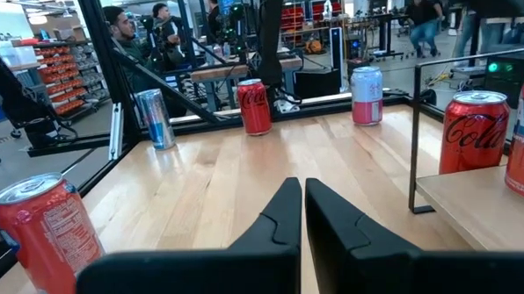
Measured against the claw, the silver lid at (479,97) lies right.
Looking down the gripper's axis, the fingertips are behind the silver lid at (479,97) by 9.2 inches.
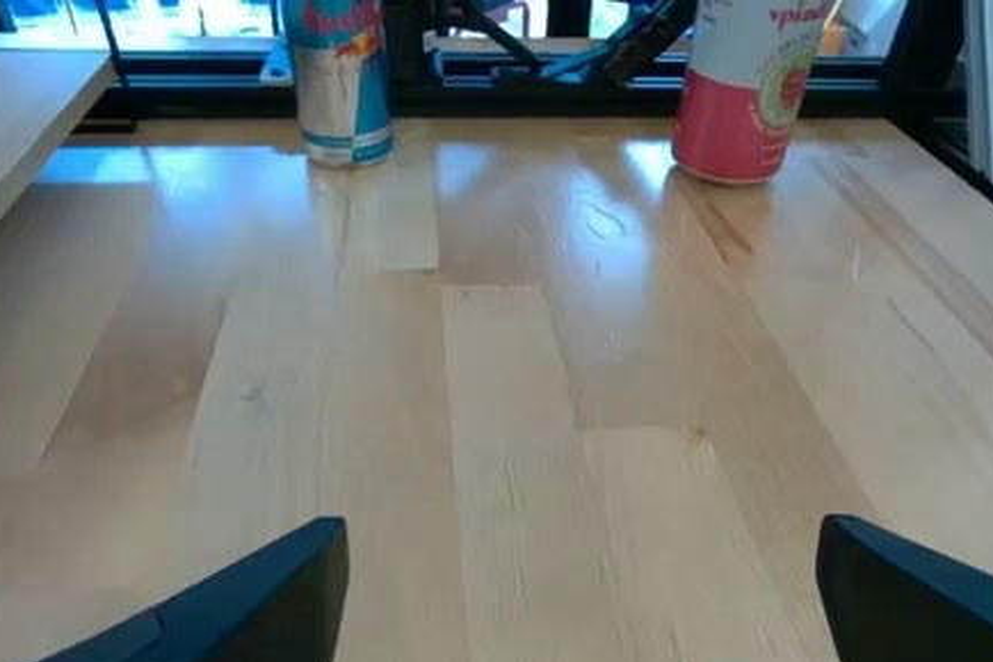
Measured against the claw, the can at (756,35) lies right.
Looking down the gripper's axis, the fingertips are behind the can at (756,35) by 12.3 inches.
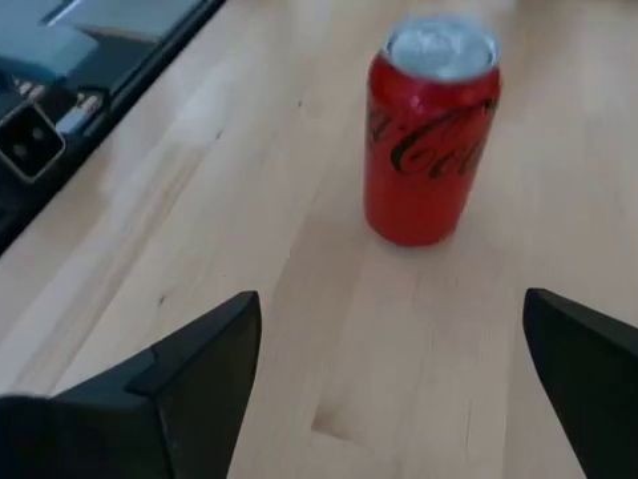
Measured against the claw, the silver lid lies right.
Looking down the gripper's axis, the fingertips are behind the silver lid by 4.5 inches.
